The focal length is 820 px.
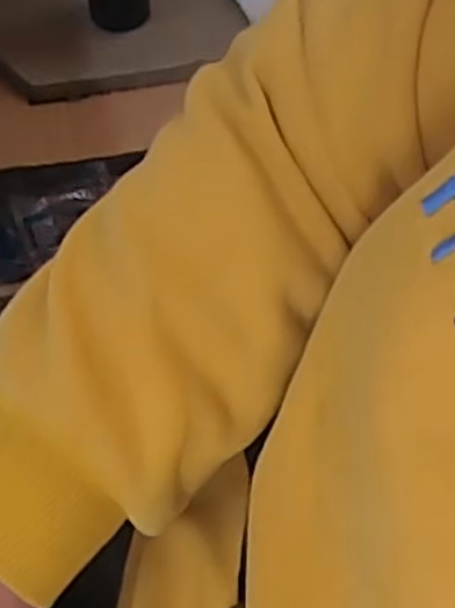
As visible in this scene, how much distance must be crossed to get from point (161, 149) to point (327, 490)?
14.3cm

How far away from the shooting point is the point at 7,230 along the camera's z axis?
783 mm

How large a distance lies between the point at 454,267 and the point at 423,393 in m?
0.03

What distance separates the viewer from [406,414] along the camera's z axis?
0.676ft

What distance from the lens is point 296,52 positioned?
288 mm

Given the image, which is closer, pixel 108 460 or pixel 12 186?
pixel 108 460

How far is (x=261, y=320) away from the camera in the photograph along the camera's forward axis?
301 mm

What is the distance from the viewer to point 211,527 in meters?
0.35

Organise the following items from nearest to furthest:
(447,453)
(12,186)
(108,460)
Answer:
(447,453), (108,460), (12,186)

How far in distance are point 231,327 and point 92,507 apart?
8.2cm

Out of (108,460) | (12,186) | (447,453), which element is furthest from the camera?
(12,186)

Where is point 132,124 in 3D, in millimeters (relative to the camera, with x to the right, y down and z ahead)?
(-90, -169, 769)

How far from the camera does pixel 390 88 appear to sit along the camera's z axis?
26.0 centimetres

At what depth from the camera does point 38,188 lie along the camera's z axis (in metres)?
0.77

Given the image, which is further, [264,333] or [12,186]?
[12,186]

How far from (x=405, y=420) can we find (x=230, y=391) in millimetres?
107

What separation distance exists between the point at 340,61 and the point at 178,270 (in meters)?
0.09

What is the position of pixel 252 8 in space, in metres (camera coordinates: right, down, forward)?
(0.025, -0.298, 0.827)

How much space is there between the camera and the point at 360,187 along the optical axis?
28.3 cm

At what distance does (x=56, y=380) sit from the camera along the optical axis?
278 mm

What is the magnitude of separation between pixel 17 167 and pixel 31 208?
44 millimetres

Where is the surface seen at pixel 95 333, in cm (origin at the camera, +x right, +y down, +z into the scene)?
(-4.6, 1.0, 28.3)
